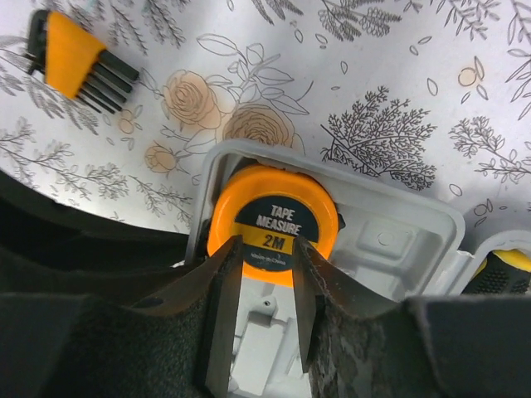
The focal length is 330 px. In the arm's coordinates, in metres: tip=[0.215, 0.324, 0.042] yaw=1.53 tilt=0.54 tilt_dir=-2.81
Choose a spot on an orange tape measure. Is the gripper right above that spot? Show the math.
Orange tape measure: at (272, 224)
Where the gripper would land: (267, 242)
Gap right in the image ≈ 0.003 m
Gap up in the image ≈ 0.009 m
Image right, in the arm's axes = (cos(yaw), sin(yaw)) = (cos(1.53), sin(1.53)) = (0.041, 0.999)
Image up, in the arm's axes = (-sin(yaw), cos(yaw)) = (-0.999, 0.041)
Move = gap right × image right + gap up × image up = 0.003 × (0.041, 0.999) + 0.009 × (-0.999, 0.041) = (-0.009, 0.003) m
New position = tip + move = (0.215, 0.324) + (-0.009, 0.003) = (0.206, 0.327) m
Length of the move = √((-0.009)² + 0.003²) = 0.009 m
Lined up (within 0.02 m)? 0.009 < 0.02, so yes
